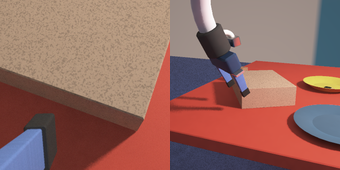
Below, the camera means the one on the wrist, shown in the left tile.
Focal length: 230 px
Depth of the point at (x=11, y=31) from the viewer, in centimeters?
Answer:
That's 14.2 cm.
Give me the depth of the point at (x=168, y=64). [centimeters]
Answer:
It's about 18.3 cm away.
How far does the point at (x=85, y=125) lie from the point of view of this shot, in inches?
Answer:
I'd estimate 7.1 in.
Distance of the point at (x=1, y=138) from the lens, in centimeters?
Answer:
It's 18.7 cm away.
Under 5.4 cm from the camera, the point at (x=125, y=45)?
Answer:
no
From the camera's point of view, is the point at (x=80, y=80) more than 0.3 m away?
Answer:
no
